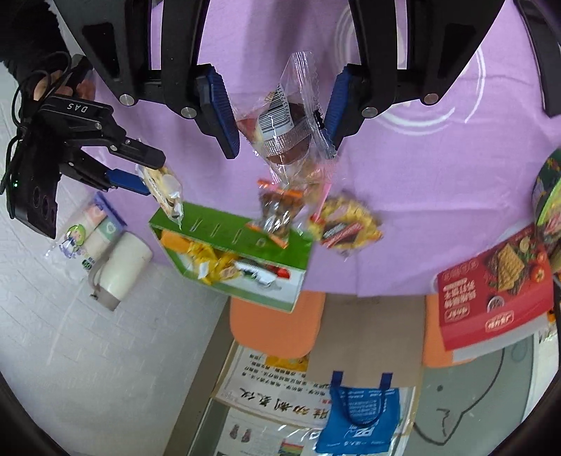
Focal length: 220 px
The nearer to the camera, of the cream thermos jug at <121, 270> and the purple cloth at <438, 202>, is the purple cloth.
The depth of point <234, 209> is thirty-four centimetres.
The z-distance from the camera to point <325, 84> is seventeen centimetres.
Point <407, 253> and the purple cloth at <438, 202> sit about eleven centimetres from each other.
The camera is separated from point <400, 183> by twenty-two centimetres.
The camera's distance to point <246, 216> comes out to thirty-five centimetres.
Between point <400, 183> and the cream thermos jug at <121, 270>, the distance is seventy-one centimetres.
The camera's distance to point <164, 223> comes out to thirty-three centimetres.
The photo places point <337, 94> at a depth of eight centimetres.
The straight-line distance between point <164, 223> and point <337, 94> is thirty-four centimetres.
